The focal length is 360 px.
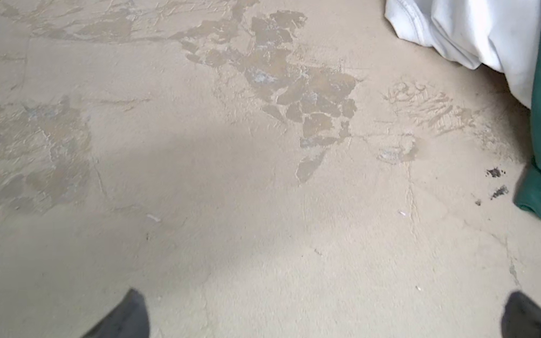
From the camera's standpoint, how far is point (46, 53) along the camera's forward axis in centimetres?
30.6

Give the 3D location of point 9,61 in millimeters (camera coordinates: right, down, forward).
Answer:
(-195, -80, 300)

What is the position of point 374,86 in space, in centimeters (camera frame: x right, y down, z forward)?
(10.3, -7.6, 34.0)

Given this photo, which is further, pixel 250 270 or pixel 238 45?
pixel 238 45

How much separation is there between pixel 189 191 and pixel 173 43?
129 millimetres

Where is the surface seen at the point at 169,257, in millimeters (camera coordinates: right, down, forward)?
(-64, 52, 266)

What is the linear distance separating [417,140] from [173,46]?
0.772 feet

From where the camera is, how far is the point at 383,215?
294mm

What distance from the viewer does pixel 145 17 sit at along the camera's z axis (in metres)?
0.33

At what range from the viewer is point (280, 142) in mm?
305

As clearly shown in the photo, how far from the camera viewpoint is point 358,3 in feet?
1.24

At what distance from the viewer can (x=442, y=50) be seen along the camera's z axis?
0.36m

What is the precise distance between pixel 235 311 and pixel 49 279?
0.11 metres

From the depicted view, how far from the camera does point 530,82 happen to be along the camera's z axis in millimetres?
297

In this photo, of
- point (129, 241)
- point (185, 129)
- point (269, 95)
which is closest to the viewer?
point (129, 241)

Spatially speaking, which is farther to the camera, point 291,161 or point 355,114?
point 355,114

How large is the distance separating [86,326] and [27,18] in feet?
0.76

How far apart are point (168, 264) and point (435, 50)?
324mm

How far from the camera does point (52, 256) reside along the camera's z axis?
25.9 centimetres

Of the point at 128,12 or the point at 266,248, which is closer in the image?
the point at 266,248

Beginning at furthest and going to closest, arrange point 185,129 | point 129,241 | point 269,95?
point 269,95 > point 185,129 > point 129,241

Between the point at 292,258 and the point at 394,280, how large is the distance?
79 millimetres

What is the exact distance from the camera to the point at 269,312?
0.26 metres
